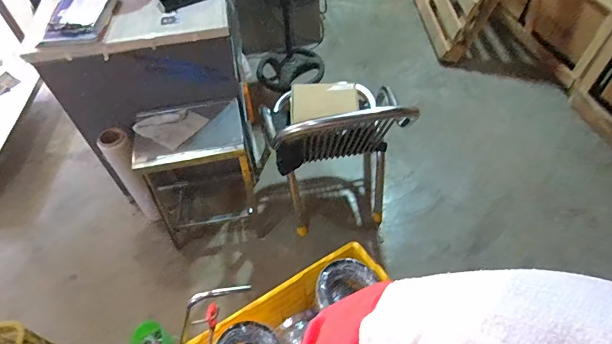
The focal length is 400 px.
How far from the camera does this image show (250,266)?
1661mm

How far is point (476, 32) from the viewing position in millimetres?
2273

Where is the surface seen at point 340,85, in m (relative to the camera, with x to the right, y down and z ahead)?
(0.136, -0.345, 1.571)

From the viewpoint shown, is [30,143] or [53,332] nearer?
[53,332]

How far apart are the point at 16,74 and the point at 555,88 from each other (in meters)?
2.953

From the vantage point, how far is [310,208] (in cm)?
176.8

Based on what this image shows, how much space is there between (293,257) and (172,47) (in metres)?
0.950

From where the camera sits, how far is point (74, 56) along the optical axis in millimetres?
1237

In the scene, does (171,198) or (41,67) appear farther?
(171,198)

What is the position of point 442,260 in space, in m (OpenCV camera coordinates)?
(0.562, 0.366, 1.634)

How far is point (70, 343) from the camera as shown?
4.787 feet

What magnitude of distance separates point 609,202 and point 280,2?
1.775 metres

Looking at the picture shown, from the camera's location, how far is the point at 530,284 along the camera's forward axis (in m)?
0.211

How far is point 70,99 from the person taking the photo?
4.342 ft

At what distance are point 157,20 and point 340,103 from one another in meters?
0.728

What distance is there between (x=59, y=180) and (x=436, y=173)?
1828 mm

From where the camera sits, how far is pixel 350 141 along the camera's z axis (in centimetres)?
138.5

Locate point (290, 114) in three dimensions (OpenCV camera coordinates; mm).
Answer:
(-60, -225, 1559)

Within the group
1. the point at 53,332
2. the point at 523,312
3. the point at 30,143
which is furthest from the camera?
the point at 30,143

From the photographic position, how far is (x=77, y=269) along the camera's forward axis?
1596 mm

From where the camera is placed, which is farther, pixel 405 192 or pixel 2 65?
pixel 2 65

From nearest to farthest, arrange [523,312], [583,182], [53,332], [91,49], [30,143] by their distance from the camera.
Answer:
[523,312], [91,49], [53,332], [583,182], [30,143]

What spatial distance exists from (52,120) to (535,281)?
2.525m
